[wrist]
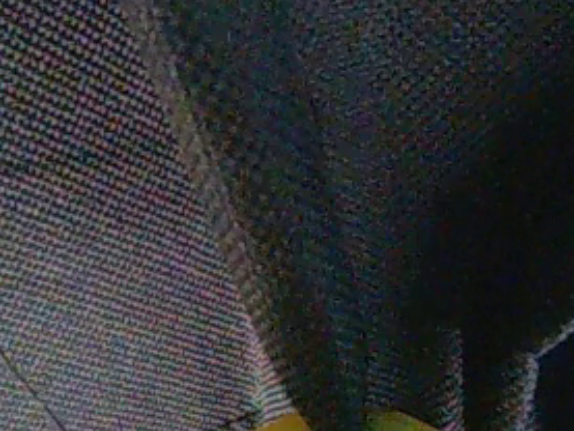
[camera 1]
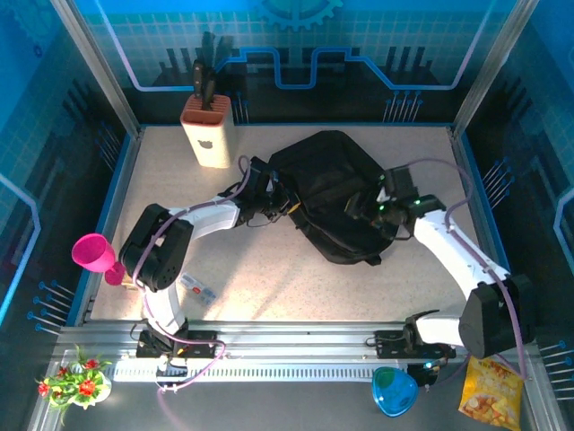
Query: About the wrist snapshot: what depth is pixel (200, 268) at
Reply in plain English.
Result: Pixel (200, 268) lies at roughly 99 mm from the camera.
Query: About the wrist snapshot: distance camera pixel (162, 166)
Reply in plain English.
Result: Pixel (162, 166) has a depth from the camera of 92 mm.
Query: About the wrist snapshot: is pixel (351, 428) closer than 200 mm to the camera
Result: Yep.
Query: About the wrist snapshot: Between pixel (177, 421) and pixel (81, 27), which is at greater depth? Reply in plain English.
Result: Between pixel (177, 421) and pixel (81, 27), the one lying at greater depth is pixel (177, 421).
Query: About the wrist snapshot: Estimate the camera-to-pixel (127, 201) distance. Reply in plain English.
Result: Pixel (127, 201) has a depth from the camera of 94 mm.
